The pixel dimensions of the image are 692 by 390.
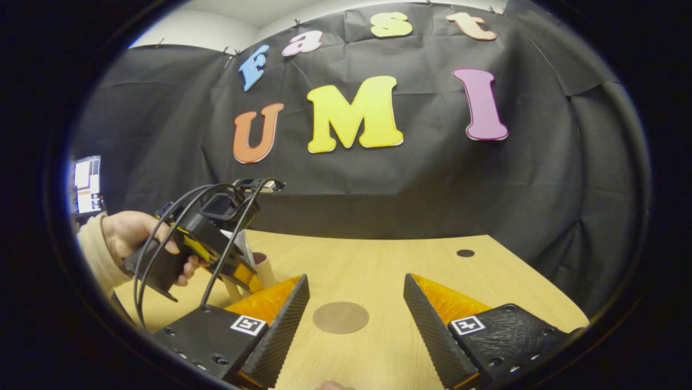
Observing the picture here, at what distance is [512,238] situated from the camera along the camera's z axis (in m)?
0.470

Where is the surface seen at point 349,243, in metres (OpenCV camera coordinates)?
(0.011, 0.187, 0.644)

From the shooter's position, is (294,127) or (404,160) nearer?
(404,160)

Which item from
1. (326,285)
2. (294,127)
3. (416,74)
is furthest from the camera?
(294,127)

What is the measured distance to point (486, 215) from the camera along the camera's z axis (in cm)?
51.9

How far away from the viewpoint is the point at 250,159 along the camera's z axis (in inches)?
32.26

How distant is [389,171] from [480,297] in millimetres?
492

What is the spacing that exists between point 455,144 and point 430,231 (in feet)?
1.087

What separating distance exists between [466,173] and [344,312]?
0.544 m

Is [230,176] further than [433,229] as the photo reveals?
Yes

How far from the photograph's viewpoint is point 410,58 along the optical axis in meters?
0.548

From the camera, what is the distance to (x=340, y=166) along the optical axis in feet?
2.226

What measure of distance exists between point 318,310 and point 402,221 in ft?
1.411

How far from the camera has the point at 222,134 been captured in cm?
87.5

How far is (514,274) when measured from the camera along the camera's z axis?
10.93 inches

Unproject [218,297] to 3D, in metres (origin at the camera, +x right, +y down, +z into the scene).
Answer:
(-0.286, 0.254, 0.298)

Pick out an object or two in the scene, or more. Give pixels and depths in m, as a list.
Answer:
- desktop (394, 271): 0.430 m
- cup (263, 266): 0.311 m

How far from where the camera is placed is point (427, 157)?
562 millimetres
